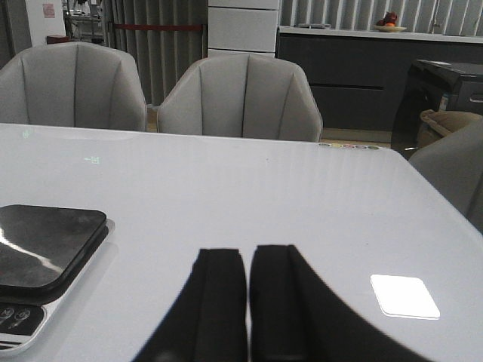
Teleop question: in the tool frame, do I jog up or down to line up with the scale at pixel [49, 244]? Down
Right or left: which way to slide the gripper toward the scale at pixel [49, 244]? Left
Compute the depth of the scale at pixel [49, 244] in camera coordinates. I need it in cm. 38.7 centimetres
